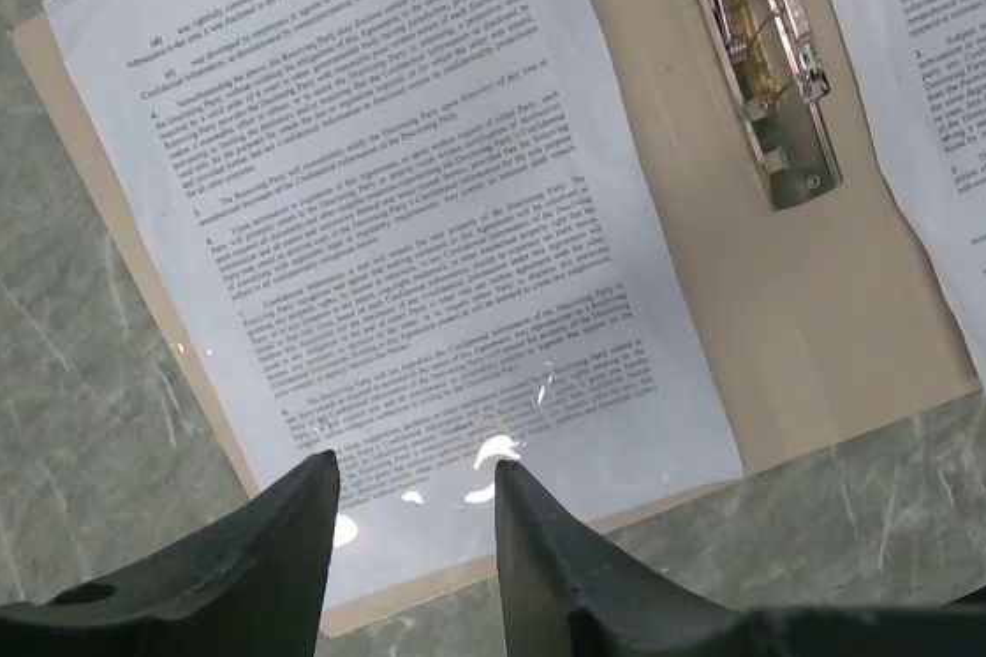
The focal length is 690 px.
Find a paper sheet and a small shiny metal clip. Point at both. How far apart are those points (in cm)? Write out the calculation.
Paper sheet: at (379, 169), depth: about 28.9 cm
Small shiny metal clip: at (750, 2), depth: about 26.6 cm
Difference in the image plane: about 15.8 cm
Depth difference = 28.9 - 26.6 = 2.3 cm
Distance = sqrt(difference in the image plane^2 + depth difference^2) = sqrt(15.8^2 + 2.3^2) = 16.0 cm
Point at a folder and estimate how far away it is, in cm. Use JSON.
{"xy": [824, 324], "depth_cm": 29.1}
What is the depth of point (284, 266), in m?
0.300
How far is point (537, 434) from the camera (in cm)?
30.9
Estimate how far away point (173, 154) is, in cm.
29.2
